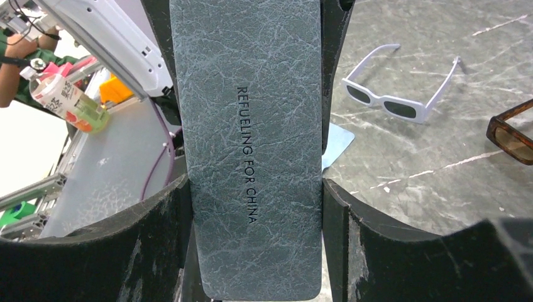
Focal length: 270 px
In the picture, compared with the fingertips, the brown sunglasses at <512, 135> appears higher.
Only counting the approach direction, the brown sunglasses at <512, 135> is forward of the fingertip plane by 0.13 m.
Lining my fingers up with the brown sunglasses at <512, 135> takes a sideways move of 0.28 m right.
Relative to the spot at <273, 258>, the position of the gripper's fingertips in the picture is higher.
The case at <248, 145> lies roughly 0.03 m from the fingertips.
